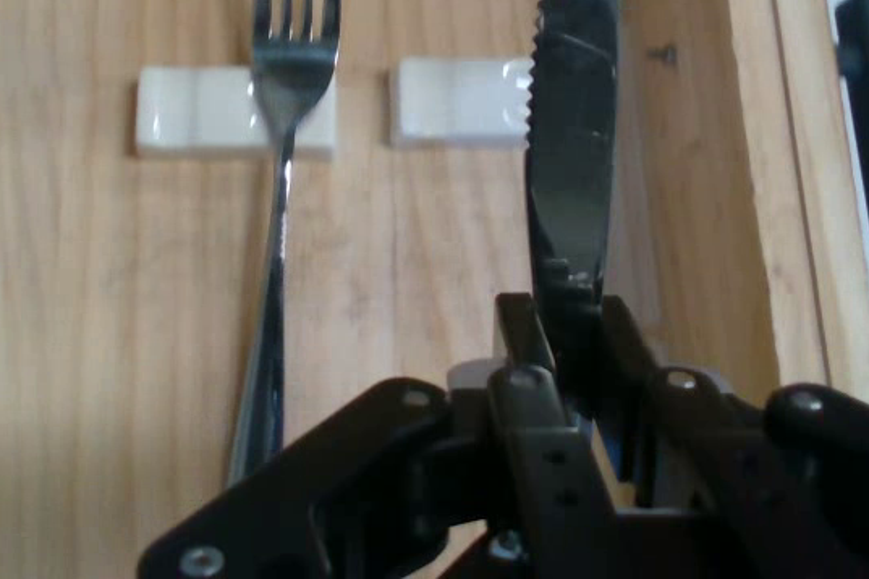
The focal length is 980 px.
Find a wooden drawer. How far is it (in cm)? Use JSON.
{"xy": [62, 283], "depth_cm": 35.6}
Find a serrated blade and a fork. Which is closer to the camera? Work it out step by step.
Serrated blade: pixel (580, 8), depth ≈ 16.9 cm
Fork: pixel (292, 68), depth ≈ 35.5 cm
Depths: 16.9 < 35.5
Closer to the camera: serrated blade
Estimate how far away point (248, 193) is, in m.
0.367
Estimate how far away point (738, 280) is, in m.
0.308
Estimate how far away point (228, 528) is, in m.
0.107
